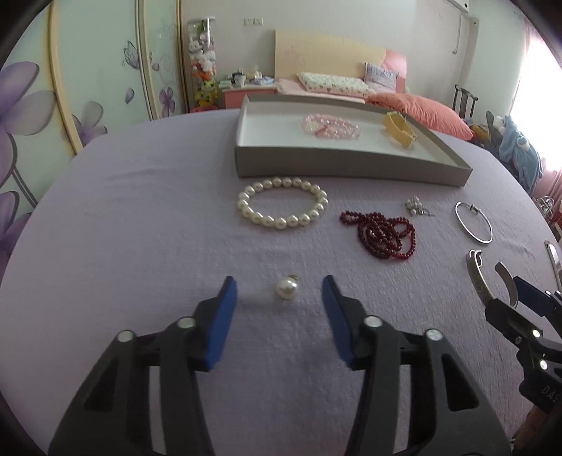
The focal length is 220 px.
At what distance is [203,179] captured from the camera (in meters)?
0.206

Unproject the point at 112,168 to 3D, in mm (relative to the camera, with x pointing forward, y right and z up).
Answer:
(227, -236, 85)

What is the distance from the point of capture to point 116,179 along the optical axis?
208 millimetres

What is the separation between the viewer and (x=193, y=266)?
0.466 feet

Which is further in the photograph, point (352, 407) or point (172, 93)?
point (172, 93)

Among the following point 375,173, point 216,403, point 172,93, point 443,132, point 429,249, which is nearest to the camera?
point 216,403

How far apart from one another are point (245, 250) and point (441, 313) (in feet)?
0.522

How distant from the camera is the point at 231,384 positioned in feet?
0.308

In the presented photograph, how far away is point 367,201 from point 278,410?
0.187m

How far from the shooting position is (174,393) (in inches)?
1.63

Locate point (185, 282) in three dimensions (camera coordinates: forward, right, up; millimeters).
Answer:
(134, -64, -36)

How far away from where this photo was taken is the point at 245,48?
4.853ft

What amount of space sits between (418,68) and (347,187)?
2883 mm

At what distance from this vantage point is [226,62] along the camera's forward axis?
1553mm

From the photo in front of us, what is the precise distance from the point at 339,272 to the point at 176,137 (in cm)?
28.6

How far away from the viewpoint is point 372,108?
34.1 centimetres

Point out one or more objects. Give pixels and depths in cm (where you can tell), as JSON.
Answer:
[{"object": "grey tray", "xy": [351, 164], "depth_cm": 20.3}, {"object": "pink bead bracelet", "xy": [330, 126]}, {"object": "yellow watch", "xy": [399, 131], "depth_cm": 27.9}, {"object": "pearl bracelet", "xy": [281, 222]}, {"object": "loose pearl earring", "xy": [286, 288], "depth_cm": 12.8}]

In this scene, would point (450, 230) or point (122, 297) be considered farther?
point (450, 230)
